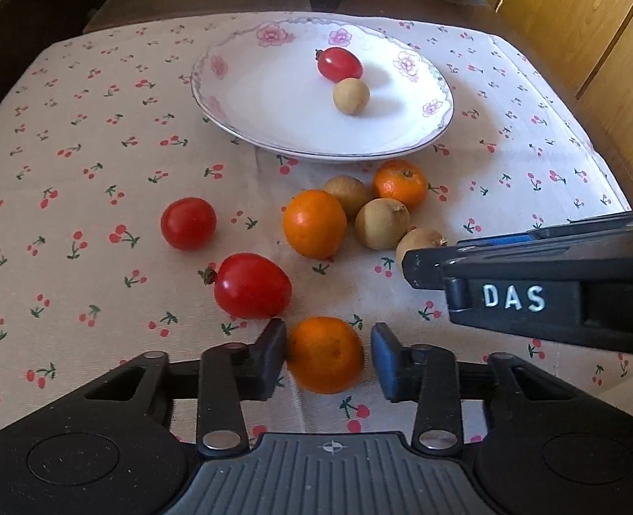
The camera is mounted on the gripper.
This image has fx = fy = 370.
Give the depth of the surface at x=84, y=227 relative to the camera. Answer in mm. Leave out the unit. 183
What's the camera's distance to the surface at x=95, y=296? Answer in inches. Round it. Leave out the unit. 7
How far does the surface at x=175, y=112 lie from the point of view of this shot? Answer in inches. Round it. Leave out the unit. 9
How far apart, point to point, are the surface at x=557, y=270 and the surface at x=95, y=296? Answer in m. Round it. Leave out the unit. 0.19
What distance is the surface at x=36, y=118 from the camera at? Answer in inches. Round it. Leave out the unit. 9
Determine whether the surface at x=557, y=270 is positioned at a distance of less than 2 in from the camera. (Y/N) N.
